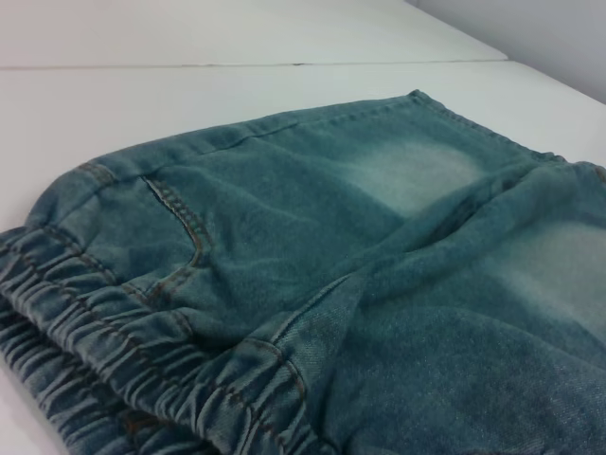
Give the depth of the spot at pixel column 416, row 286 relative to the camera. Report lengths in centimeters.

31.8 cm.

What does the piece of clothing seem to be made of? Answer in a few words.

Blue denim fabric

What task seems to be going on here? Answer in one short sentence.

A garment seems to be laid out on a white surface for handling or folding.

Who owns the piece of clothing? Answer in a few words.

Can't tell from the photo

